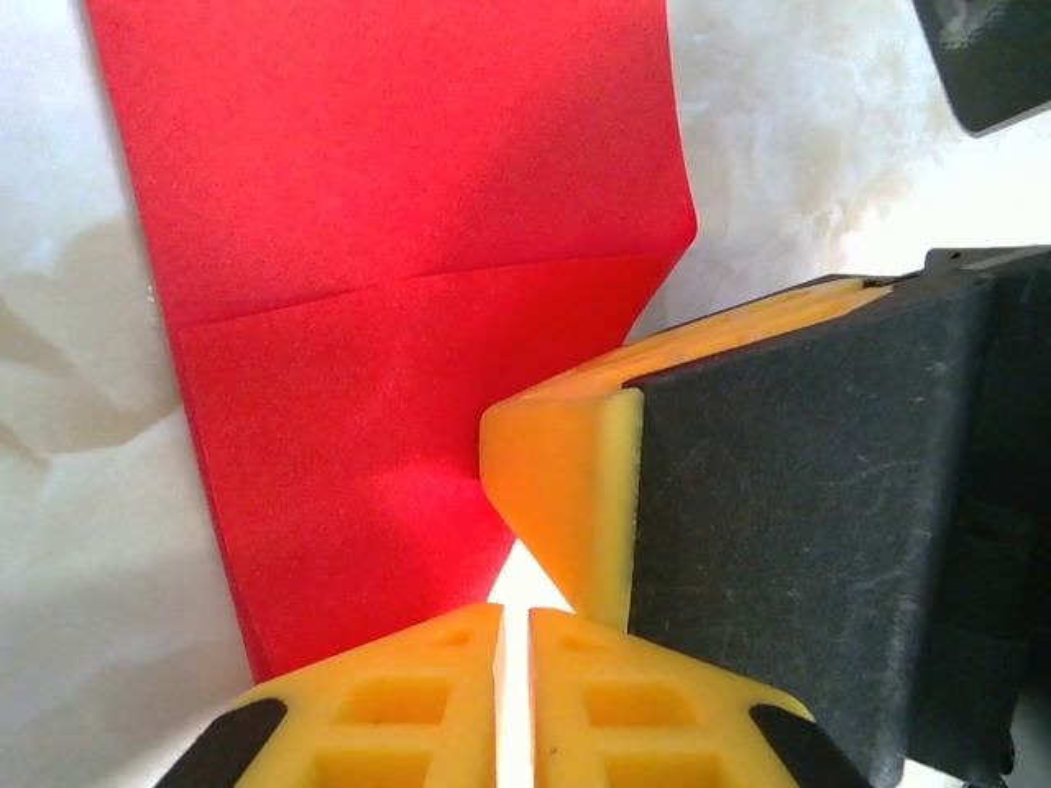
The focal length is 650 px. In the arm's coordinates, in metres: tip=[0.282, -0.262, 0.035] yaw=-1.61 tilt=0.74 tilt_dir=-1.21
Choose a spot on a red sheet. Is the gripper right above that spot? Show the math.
Red sheet: pixel (447, 179)
Going straight down, the gripper lands at: (440, 582)
Error right in the image ≈ 0.003 m
Error up in the image ≈ 0.066 m
Image right, in the arm's axes = (cos(yaw), sin(yaw)) = (cos(-1.61), sin(-1.61)) = (-0.039, -0.999)
Image up, in the arm's axes = (-sin(yaw), cos(yaw)) = (0.999, -0.039)
Move = error right × image right + error up × image up = 0.003 × (-0.039, -0.999) + 0.066 × (0.999, -0.039) = (0.066, -0.006) m
New position = tip + move = (0.282, -0.262) + (0.066, -0.006) = (0.348, -0.268) m
Length of the move = √(0.066² + (-0.006)²) = 0.066 m
Lined up (within 0.02 m)? 0.066 ≥ 0.02, so no
